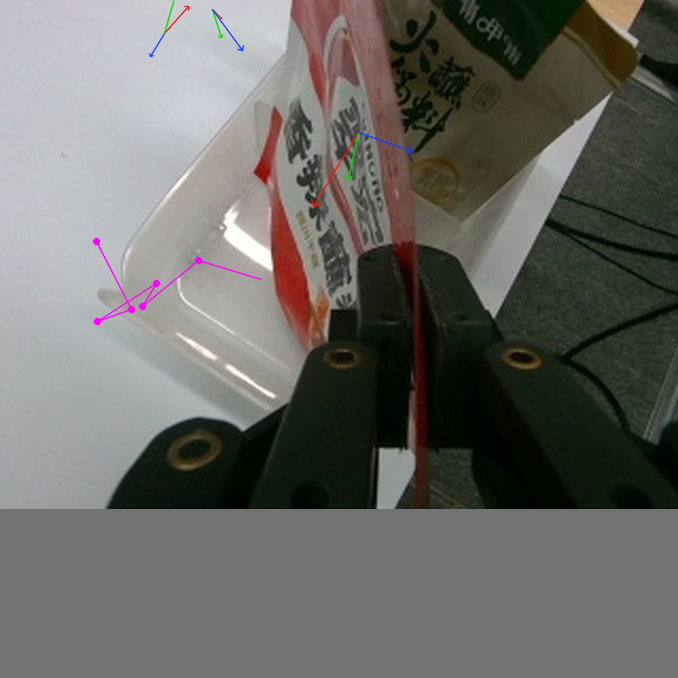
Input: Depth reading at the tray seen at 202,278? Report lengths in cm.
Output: 27.6
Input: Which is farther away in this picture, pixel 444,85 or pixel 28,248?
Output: pixel 28,248
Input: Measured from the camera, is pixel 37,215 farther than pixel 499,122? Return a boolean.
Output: true
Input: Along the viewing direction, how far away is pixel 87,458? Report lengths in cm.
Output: 24.7
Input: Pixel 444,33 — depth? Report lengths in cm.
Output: 19.3
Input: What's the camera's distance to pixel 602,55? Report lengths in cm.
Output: 14.6
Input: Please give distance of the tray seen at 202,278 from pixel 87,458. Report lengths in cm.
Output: 11.0
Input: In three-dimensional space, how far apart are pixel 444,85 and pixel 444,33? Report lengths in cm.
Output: 2.4
